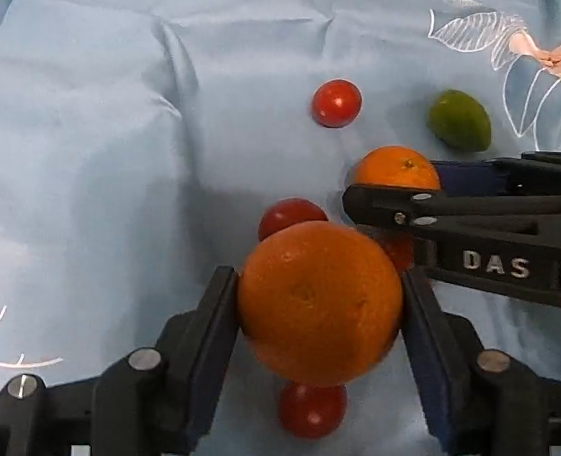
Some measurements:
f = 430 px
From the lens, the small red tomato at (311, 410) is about 14.9 centimeters away.
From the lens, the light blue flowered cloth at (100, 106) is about 19.0 centimeters away.
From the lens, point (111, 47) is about 20.8 centimeters away.
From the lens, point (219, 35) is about 23.9 centimeters away.
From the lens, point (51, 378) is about 15.2 centimeters away.
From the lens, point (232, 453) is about 14.2 centimeters away.
